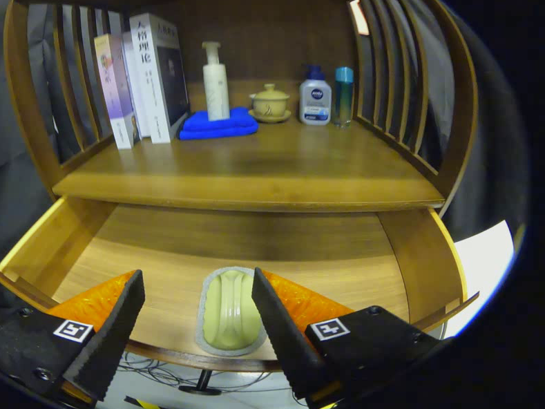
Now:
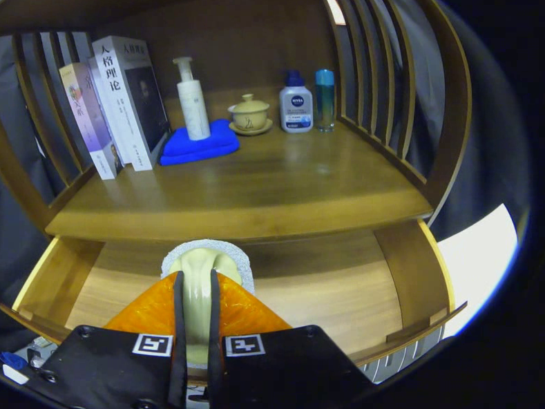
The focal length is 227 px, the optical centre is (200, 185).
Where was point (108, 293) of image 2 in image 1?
[105, 265]
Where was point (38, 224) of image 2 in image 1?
[46, 183]
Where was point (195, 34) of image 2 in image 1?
[225, 24]
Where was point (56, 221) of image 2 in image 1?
[65, 181]
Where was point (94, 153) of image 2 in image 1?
[115, 120]
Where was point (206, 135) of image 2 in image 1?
[226, 116]
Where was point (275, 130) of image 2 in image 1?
[293, 121]
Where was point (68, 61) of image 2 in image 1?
[102, 34]
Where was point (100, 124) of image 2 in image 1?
[125, 93]
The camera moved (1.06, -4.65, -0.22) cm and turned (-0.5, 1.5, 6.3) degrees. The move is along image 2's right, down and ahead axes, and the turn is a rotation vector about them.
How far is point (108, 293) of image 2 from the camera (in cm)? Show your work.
In image 1: (105, 265)
Lens distortion: too large to triangulate
Depth ≈ 29.5 cm
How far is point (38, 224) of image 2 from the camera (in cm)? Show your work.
In image 1: (46, 183)
Lens distortion: too large to triangulate
Depth ≈ 26.3 cm
